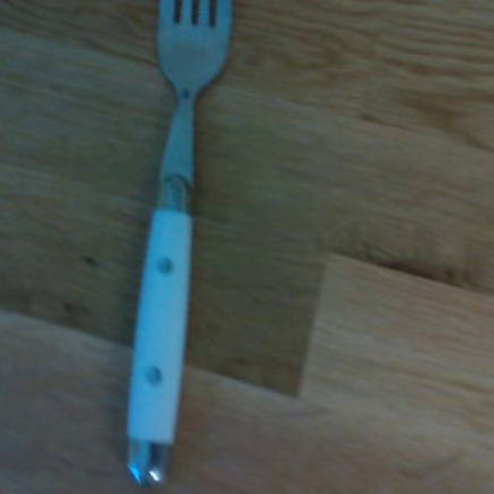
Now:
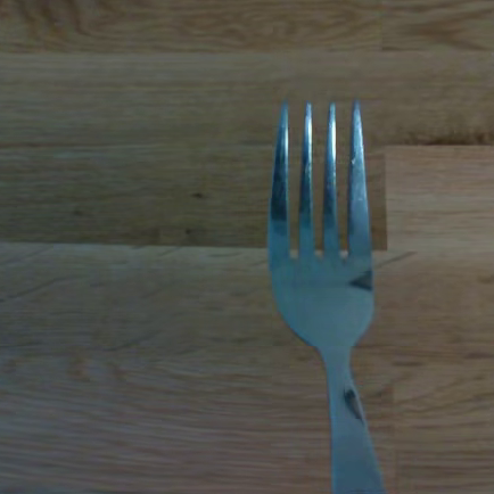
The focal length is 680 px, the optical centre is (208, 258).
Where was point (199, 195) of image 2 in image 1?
[91, 262]
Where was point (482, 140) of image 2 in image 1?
[452, 278]
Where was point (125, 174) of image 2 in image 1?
[10, 213]
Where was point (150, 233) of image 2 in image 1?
[20, 297]
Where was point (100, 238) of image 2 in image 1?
out of view
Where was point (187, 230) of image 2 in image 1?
[64, 304]
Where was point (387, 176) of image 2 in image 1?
[322, 296]
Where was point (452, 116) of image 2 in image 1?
[425, 236]
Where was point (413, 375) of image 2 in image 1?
out of view
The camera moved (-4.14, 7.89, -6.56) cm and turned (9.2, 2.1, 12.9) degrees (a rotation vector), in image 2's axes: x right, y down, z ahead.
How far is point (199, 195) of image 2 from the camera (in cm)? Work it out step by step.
Match in image 1: (91, 262)
Lens distortion: small
Without the rotation = (91, 262) rotated by (-9.2, -2.1, -12.9) degrees = (79, 401)
Parallax in y = 401 - 195 = 206 px
Pixels from centre = 401 - 258 = 143 px
Depth = (focal length * move down - pixels from centre * move ahead) / parallax = (680 * 7.89 - 143 * (-6.56)) / 206 = (5365.2 - (-938.08)) / 206 = 6303.28 / 206 = 30.6 cm
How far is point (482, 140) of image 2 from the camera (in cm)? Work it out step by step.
Match in image 1: (452, 278)
Lens distortion: small
Without the rotation = (452, 278) rotated by (-9.2, -2.1, -12.9) degrees = (437, 334)
Parallax in y = 334 - 140 = 194 px
Pixels from centre = 334 - 258 = 76 px
Depth = (focal length * move down - pixels from centre * move ahead) / parallax = (680 * 7.89 - 76 * (-6.56)) / 194 = (5365.2 - (-498.56)) / 194 = 5863.76 / 194 = 30.2 cm
